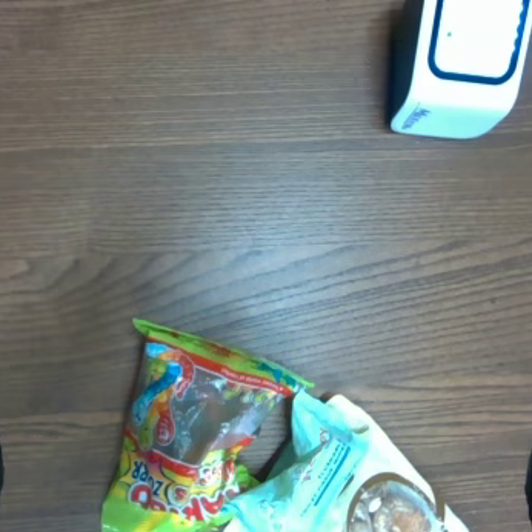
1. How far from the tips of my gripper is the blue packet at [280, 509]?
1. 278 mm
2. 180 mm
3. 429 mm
1
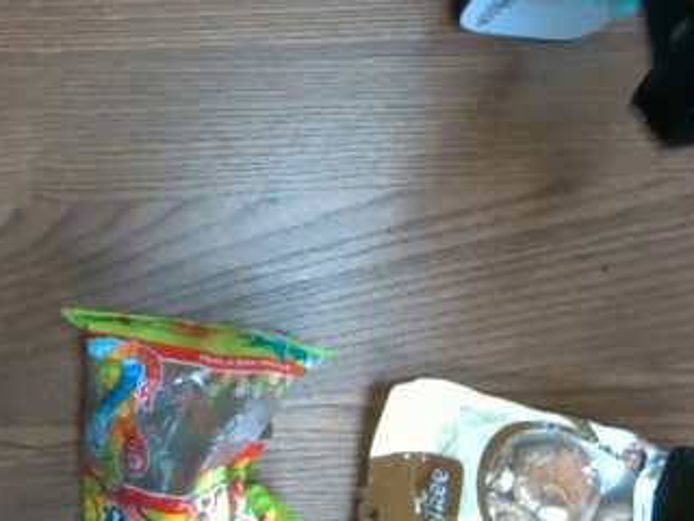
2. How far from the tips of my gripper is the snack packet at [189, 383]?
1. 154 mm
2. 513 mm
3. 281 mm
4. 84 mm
3
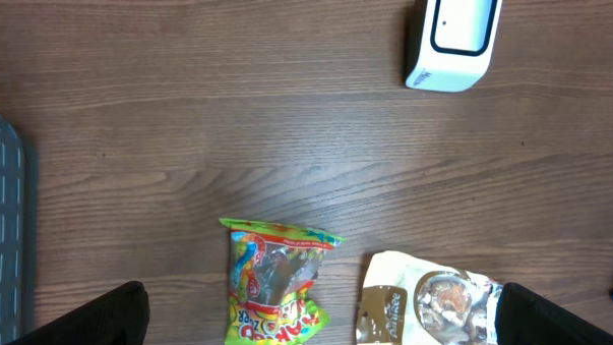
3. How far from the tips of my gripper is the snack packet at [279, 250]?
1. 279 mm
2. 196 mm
1
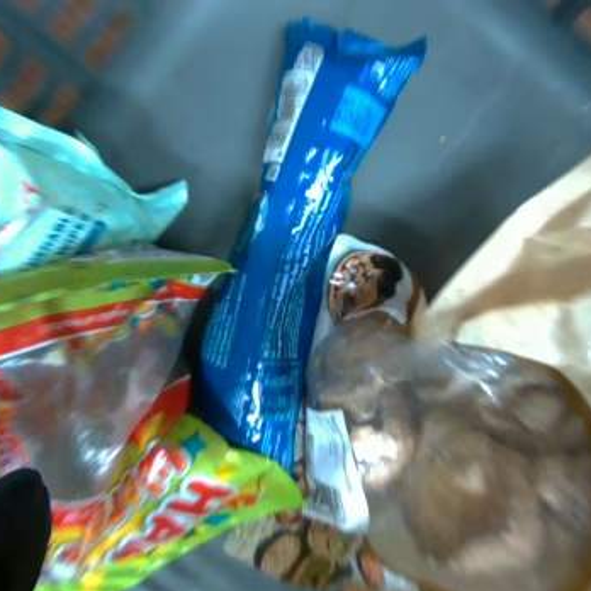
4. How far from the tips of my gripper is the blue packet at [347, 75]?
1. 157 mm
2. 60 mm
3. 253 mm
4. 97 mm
1
